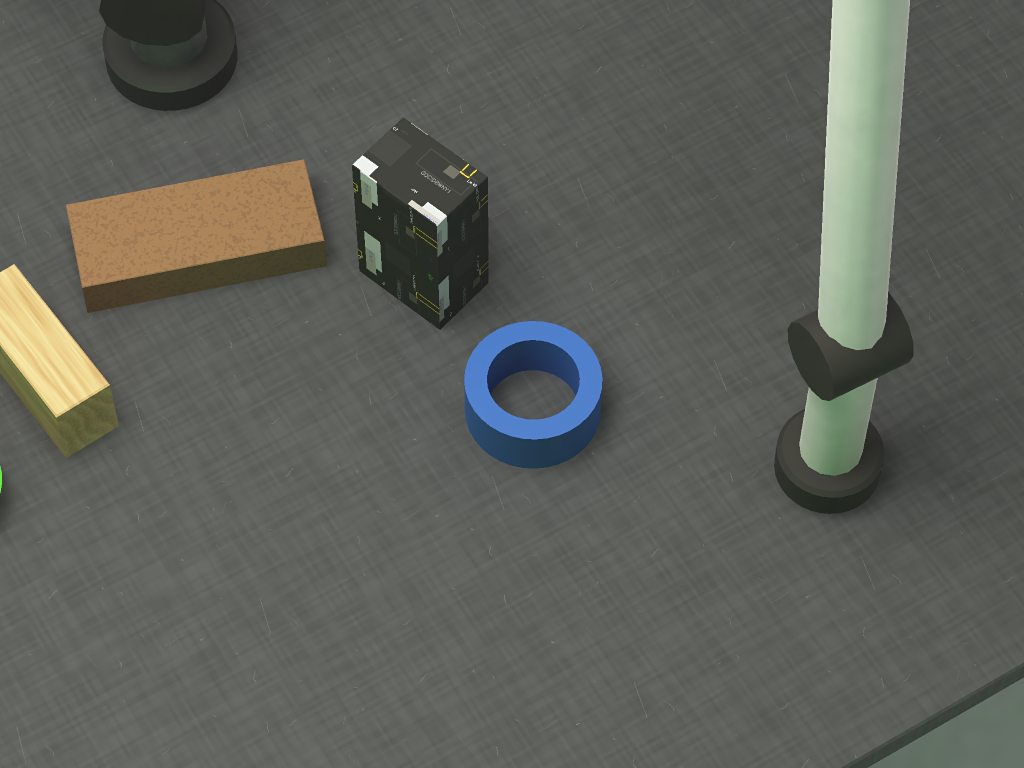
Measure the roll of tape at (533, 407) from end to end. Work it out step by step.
Physical span: about 12.3 cm
Edges: (533, 321), (533, 468)
Span in pixels = 468 - 321 = 147 px
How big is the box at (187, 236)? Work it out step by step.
Physical span: about 20.5 cm
Edges: (77, 258), (316, 211)
Span in pixels = sqrt((316 - 77)^2 + (258 - 211)^2) = 244 px
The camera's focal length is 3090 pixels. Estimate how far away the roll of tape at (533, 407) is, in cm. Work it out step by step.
Distance from the camera = focal length * physical span / span in pixels = 3090 * 12.3 / 147 = 258.6 cm
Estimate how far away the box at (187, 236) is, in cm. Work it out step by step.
Distance from the camera = focal length * physical span / span in pixels = 3090 * 20.5 / 244 = 259.6 cm
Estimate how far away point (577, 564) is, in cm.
249.1
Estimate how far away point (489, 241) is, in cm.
265.2
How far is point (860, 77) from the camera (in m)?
2.091
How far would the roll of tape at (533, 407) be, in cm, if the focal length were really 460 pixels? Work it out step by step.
Distance from the camera = focal length * physical span / span in pixels = 460 * 12.3 / 147 = 38.5 cm
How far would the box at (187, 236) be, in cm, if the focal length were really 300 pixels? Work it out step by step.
Distance from the camera = focal length * physical span / span in pixels = 300 * 20.5 / 244 = 25.2 cm
